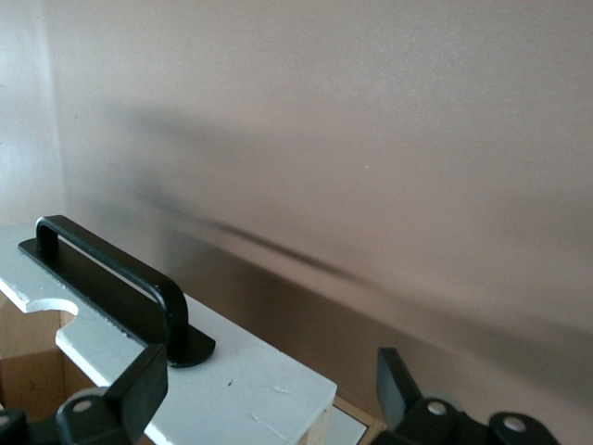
Question: What translation, sideways and vertical only, points the jaws at the point located at (241, 385) in cm?
Answer: That's 1.8 centimetres to the left and 2.3 centimetres down.

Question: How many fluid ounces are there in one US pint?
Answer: 16 US fluid ounces

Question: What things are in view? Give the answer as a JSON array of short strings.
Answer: ["black handle", "white panel", "bare wood parts", "shiny plain wall or panel", "black gripper fingers"]

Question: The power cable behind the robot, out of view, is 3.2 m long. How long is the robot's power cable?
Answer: 3.2 m

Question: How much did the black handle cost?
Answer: The photo doesn't show what the handle cost, so I can't tell.

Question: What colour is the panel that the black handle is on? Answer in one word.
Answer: White

